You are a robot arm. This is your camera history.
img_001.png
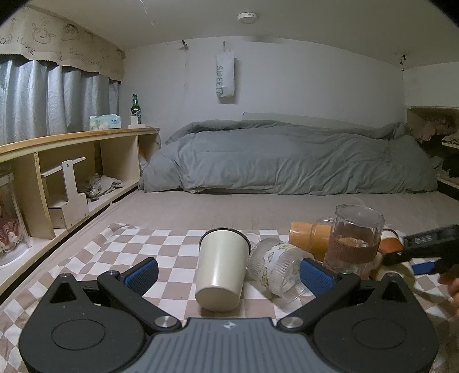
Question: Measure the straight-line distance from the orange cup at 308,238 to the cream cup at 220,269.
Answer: 5.8 inches

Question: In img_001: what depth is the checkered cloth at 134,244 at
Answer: 16.2 inches

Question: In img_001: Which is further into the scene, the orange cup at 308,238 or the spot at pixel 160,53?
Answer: the spot at pixel 160,53

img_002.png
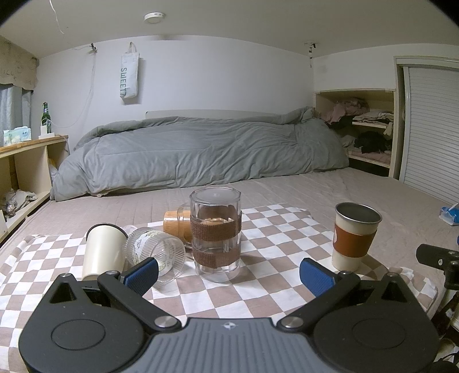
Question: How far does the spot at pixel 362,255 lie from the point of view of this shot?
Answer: 11.6 inches

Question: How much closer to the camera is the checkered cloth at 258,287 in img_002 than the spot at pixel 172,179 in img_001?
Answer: 26.7 inches

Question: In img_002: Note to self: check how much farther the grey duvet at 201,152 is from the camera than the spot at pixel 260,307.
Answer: 32.2 inches

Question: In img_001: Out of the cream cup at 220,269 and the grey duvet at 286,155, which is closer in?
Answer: the cream cup

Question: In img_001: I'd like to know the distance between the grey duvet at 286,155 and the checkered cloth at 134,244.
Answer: 33.6 inches

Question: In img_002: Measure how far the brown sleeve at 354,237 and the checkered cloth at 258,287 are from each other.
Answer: 6.5 inches

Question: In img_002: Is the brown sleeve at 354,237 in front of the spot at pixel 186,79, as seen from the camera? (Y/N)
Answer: Y

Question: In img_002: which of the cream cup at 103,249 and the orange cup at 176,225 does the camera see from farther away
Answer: the orange cup

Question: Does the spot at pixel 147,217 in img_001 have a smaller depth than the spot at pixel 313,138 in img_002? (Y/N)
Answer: Y

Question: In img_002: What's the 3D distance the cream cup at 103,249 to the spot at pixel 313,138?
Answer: 57.1 inches

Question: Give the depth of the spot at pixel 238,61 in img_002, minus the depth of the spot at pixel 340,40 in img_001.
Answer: 13.4 inches

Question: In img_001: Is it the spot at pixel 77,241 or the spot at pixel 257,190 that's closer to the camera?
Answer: the spot at pixel 77,241

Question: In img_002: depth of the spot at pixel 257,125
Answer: 53.0 inches

